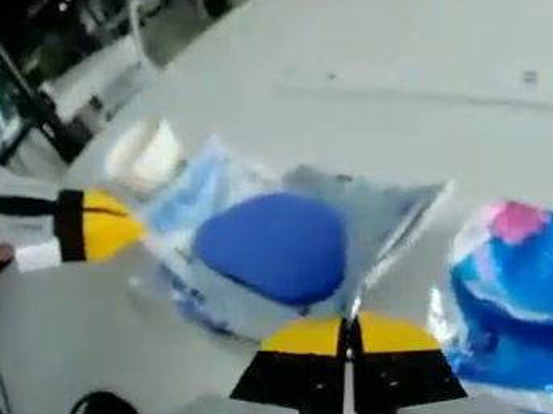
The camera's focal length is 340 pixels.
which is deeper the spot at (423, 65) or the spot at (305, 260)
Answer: spot at (423, 65)
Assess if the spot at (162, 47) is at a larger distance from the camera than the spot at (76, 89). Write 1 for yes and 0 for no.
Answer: 1
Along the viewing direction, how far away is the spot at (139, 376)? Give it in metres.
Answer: 0.219
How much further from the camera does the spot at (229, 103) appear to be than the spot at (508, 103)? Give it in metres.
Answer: 0.204
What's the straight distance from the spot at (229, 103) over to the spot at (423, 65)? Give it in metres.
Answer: 0.234
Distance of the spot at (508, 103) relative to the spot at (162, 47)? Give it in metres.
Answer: 4.432
